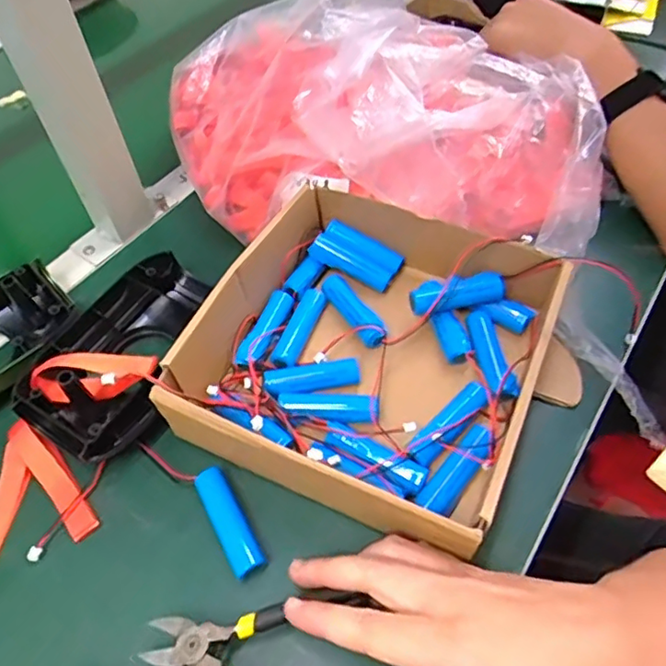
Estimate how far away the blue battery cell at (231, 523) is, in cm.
35.0
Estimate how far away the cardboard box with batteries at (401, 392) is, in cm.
39.2
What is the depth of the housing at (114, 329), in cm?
42.5
